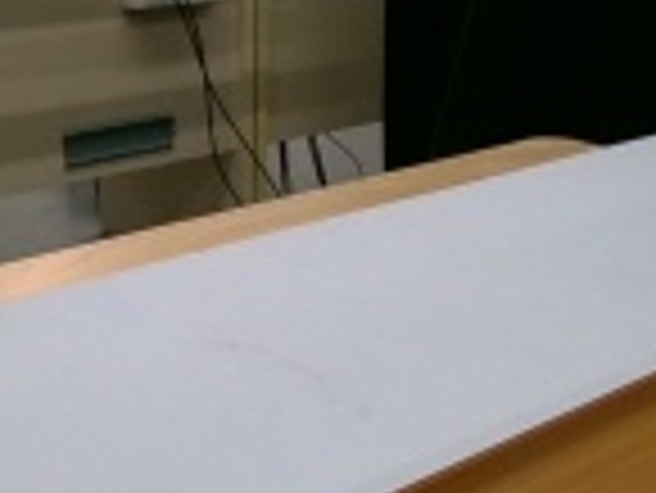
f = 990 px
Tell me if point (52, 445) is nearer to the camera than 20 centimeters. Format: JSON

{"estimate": false}

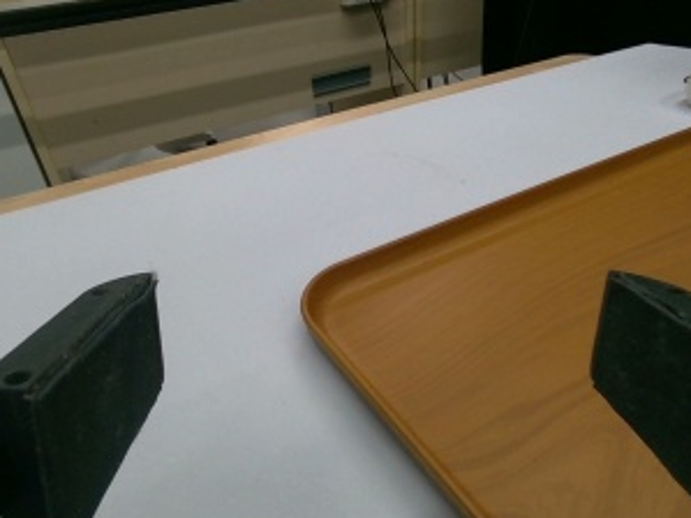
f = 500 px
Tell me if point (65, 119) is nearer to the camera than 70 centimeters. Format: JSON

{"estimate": false}

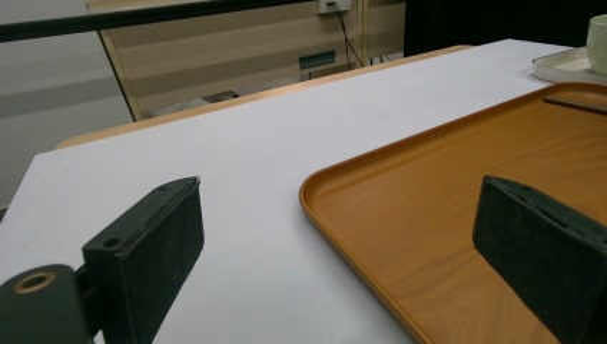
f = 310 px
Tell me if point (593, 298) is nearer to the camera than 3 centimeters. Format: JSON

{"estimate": false}

